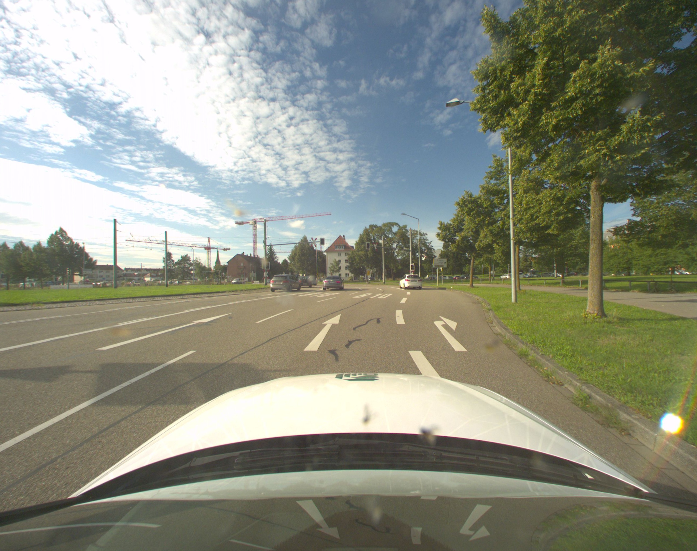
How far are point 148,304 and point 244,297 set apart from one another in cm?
537

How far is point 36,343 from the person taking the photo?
6065 millimetres

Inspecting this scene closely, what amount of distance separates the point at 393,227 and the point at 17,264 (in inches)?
3825

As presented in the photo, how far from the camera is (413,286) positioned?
1015 inches

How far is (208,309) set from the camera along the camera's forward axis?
38.7ft

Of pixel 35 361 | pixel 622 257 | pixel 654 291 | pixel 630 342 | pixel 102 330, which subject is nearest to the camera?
pixel 35 361

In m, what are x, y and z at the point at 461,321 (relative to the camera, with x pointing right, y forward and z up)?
(3.45, 8.35, -1.52)

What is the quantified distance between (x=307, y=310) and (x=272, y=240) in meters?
25.3

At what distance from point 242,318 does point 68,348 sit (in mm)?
4209

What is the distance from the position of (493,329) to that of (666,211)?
13.7 meters

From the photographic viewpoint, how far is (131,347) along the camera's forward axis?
574cm

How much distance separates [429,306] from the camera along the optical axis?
40.4 feet

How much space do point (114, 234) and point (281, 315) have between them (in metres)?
35.1

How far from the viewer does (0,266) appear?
2663 inches

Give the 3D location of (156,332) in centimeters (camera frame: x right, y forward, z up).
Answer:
(-538, 711, -157)

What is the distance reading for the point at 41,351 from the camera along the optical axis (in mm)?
5402

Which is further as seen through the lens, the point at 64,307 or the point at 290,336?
the point at 64,307

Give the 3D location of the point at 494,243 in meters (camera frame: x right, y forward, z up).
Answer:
(10.75, 19.80, 2.27)

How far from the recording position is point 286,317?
9460mm

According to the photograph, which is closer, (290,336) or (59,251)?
(290,336)

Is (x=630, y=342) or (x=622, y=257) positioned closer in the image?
(x=630, y=342)

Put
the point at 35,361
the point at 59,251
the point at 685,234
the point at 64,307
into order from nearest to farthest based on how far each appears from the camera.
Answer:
the point at 35,361
the point at 64,307
the point at 685,234
the point at 59,251

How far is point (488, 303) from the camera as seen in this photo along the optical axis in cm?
1177
